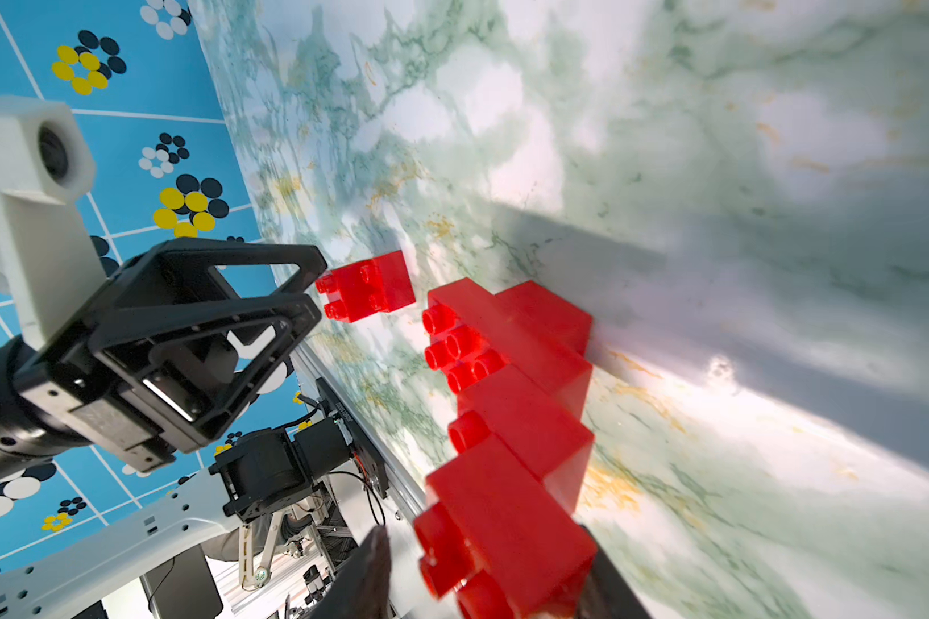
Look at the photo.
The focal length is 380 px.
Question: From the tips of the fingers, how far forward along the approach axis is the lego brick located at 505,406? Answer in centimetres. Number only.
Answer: 1.5

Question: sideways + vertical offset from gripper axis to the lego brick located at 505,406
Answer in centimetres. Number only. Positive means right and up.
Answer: +0.9, +3.0

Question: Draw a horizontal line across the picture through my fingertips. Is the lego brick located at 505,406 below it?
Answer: no

